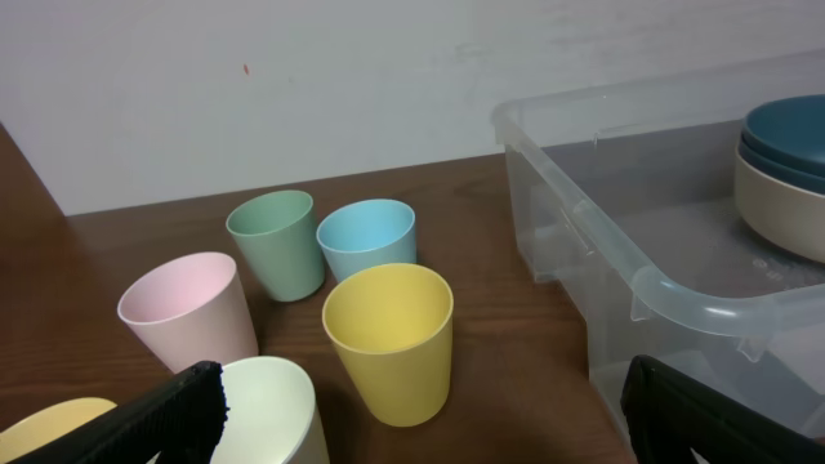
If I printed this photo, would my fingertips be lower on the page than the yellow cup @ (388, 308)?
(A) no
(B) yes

B

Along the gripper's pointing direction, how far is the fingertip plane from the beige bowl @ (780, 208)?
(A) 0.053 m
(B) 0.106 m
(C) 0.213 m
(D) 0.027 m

C

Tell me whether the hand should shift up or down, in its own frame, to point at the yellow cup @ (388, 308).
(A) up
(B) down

B

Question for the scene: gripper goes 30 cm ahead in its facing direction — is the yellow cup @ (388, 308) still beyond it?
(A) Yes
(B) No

B

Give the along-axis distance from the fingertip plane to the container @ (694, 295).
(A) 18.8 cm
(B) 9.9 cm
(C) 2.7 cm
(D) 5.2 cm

D

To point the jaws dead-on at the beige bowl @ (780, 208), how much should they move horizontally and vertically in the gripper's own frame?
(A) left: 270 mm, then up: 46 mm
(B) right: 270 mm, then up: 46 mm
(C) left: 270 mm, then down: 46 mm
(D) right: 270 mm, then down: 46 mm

D

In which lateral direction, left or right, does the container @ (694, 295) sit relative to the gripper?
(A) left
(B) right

B

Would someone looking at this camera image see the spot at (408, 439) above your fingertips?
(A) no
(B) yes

A

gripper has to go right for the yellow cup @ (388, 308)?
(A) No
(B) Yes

A

